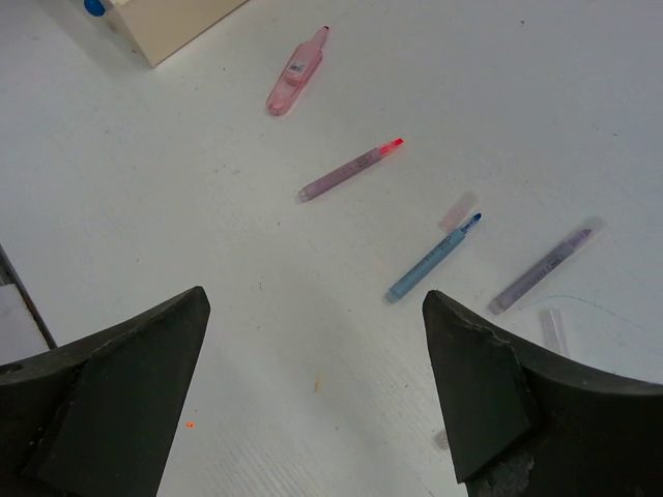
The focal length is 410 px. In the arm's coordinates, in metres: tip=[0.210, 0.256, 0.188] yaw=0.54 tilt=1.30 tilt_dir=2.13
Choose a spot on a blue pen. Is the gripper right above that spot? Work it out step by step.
Blue pen: at (445, 247)
Where the gripper would land: (337, 366)
Error right in the image ≈ 0.087 m
Error up in the image ≈ 0.091 m
Image right, in the arm's axes = (cos(yaw), sin(yaw)) = (cos(0.54), sin(0.54)) = (0.858, 0.514)
Image up, in the arm's axes = (-sin(yaw), cos(yaw)) = (-0.514, 0.858)
Move = error right × image right + error up × image up = 0.087 × (0.858, 0.514) + 0.091 × (-0.514, 0.858) = (0.028, 0.123) m
New position = tip + move = (0.210, 0.256) + (0.028, 0.123) = (0.238, 0.379) m
Distance to move = √(0.028² + 0.123²) = 0.126 m
Lined up (within 0.02 m)? 0.126 ≥ 0.02, so no
